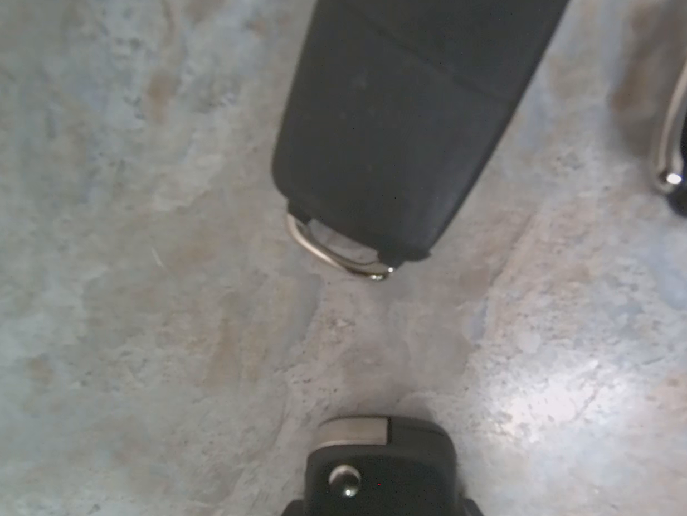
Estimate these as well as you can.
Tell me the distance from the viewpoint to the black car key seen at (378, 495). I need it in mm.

71 millimeters.

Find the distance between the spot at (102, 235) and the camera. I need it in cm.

Looks like 8 centimeters.

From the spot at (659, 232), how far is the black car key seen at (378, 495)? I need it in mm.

Around 74 millimeters.

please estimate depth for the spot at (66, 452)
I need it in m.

About 0.10 meters.

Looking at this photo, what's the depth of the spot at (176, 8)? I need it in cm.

The depth is 7 centimeters.

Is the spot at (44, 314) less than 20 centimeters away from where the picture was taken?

Yes

